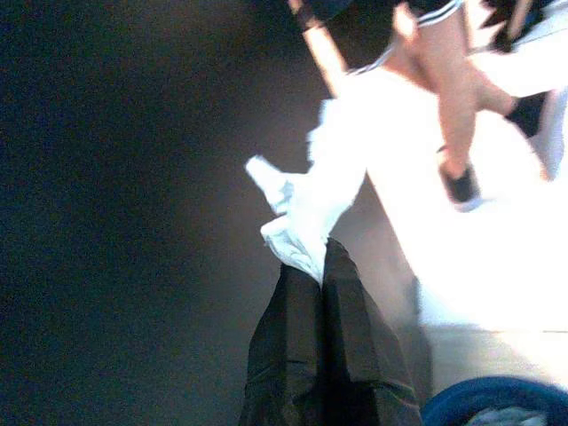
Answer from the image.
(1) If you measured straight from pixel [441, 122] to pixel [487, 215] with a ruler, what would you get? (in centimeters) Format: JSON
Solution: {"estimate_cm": 28.7}
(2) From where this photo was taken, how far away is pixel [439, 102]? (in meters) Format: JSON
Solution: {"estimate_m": 0.814}
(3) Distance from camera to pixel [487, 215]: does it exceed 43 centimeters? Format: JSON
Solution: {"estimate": true}
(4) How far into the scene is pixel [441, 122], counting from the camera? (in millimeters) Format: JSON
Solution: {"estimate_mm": 840}
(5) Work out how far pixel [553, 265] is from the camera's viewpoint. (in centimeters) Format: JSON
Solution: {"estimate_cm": 79.3}
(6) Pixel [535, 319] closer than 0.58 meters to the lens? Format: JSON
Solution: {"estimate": false}
